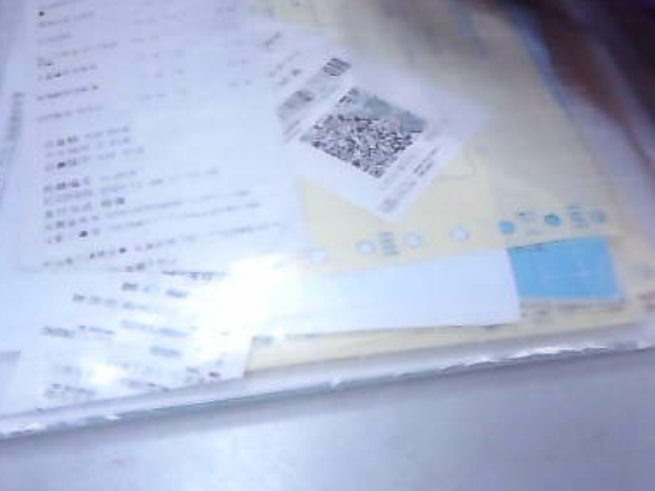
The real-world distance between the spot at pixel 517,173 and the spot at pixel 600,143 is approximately 1.1 in.
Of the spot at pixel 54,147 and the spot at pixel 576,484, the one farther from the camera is the spot at pixel 54,147.
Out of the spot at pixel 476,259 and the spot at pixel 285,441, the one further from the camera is the spot at pixel 476,259.
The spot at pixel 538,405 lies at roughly 7.4 in from the camera.
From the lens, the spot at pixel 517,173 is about 9.3 in away.
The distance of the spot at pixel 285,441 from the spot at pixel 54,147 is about 4.9 in.
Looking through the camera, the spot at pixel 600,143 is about 9.6 in away.
